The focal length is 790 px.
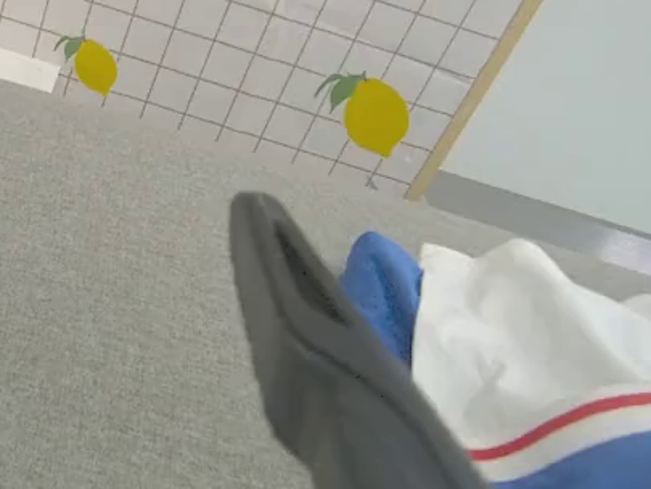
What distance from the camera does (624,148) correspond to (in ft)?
4.343

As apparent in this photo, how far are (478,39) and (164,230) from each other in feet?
2.319

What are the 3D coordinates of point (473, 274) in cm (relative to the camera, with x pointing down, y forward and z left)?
(1.1, 36.6, -5.8)

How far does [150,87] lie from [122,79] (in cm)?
3.5

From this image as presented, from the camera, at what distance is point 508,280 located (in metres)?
0.354

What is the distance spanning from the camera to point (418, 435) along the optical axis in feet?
0.257

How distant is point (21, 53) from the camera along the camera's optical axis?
876 mm

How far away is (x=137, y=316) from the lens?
28.2 centimetres

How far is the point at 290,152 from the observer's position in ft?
3.317

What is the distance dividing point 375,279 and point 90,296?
0.118 metres

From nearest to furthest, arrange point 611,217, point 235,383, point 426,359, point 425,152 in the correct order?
point 235,383
point 426,359
point 425,152
point 611,217

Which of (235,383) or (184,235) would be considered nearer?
(235,383)

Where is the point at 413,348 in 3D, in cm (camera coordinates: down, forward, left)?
(3.7, 31.8, -3.0)

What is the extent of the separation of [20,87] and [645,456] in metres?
0.320

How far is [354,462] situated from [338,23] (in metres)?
0.889

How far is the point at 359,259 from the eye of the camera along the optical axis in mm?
347

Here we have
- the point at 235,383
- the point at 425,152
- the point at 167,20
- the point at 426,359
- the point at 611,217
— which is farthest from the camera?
the point at 611,217

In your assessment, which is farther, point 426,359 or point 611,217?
point 611,217

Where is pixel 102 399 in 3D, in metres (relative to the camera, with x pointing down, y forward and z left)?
(0.049, 0.244, 0.068)

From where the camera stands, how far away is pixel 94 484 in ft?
0.726

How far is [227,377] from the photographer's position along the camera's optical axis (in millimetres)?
279

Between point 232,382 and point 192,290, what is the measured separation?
45mm
